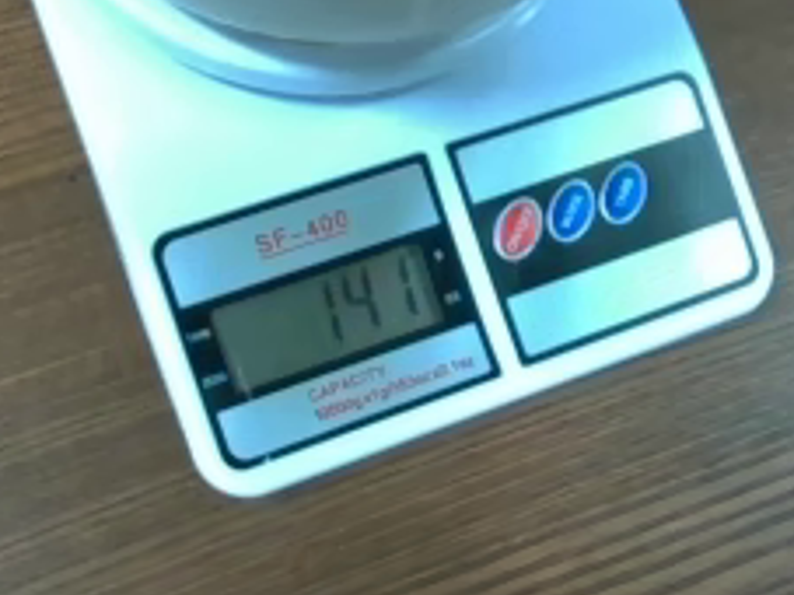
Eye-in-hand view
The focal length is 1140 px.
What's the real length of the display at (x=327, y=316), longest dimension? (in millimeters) 50
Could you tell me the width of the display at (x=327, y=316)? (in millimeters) 20
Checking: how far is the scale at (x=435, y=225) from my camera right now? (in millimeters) 267
